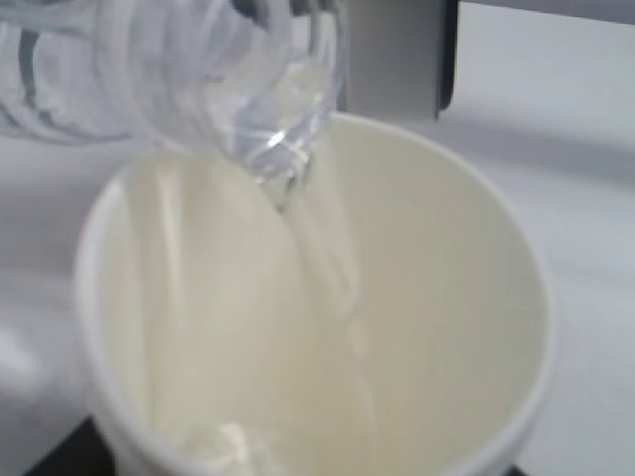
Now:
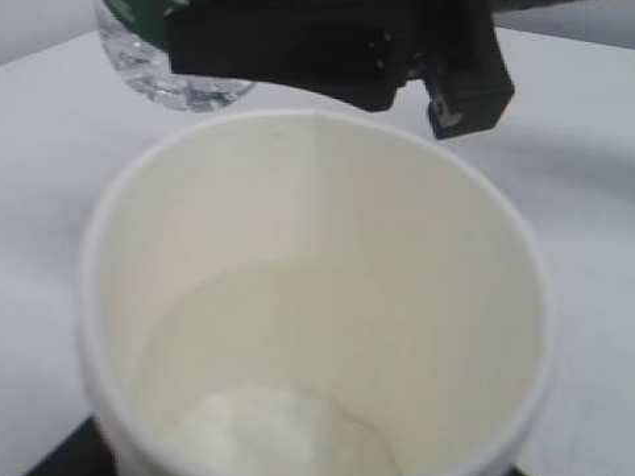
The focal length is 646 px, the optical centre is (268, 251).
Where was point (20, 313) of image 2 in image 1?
out of view
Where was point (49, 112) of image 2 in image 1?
out of view
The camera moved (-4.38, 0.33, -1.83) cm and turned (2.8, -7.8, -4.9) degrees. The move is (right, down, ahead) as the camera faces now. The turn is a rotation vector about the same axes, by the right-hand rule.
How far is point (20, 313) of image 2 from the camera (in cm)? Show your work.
In image 1: out of view, so can't triangulate
Depth ≈ 24.6 cm
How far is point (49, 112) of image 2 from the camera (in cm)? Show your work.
In image 1: out of view, so can't triangulate
Depth ≈ 40.2 cm
